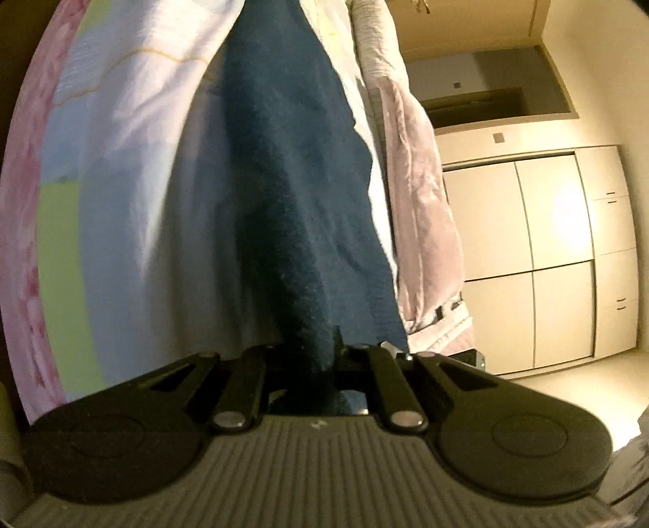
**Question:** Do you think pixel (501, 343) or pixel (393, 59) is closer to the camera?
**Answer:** It looks like pixel (393, 59) is nearer.

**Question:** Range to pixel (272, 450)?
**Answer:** Its depth is about 5.2 cm.

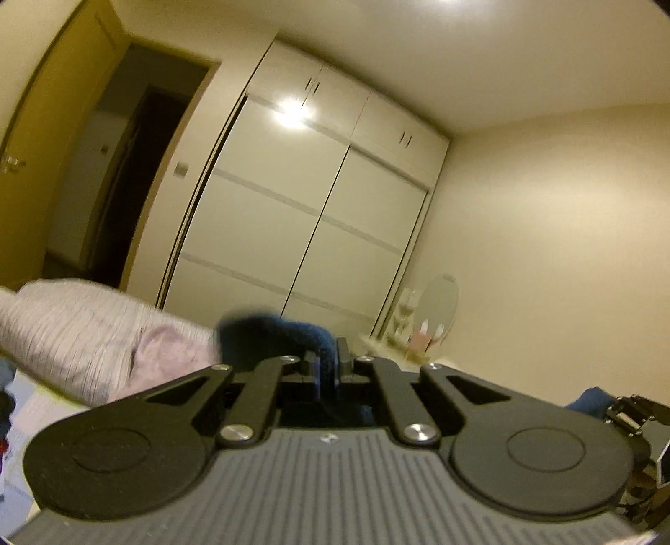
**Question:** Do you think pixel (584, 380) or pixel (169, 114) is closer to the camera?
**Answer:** It looks like pixel (584, 380) is nearer.

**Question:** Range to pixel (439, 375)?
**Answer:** Its depth is about 8.8 cm.

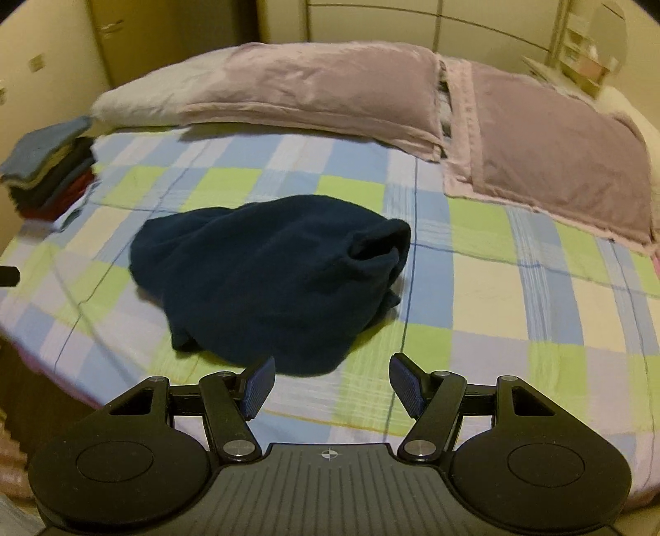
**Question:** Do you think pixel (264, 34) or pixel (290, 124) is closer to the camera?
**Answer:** It looks like pixel (290, 124) is nearer.

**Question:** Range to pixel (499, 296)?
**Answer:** Its depth is about 47.1 cm.

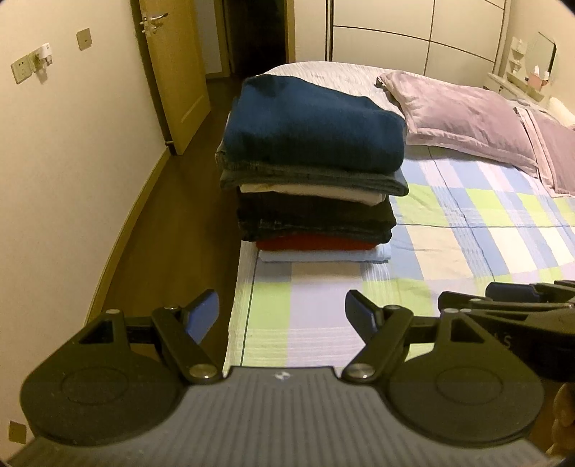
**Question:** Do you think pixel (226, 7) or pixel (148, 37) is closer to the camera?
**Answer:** It looks like pixel (148, 37) is nearer.

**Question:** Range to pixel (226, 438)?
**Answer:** Its depth is about 4.0 cm.

